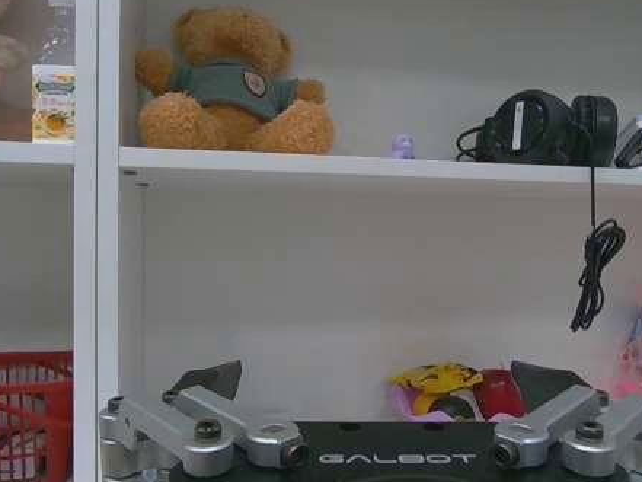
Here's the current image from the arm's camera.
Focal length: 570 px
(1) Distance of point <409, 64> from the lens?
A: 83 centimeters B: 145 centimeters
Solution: A: 83 centimeters
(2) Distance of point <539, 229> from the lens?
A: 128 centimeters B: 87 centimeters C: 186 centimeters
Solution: B: 87 centimeters
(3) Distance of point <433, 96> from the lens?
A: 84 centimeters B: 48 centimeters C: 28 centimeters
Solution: A: 84 centimeters
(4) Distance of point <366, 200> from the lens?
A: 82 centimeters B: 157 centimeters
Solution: A: 82 centimeters
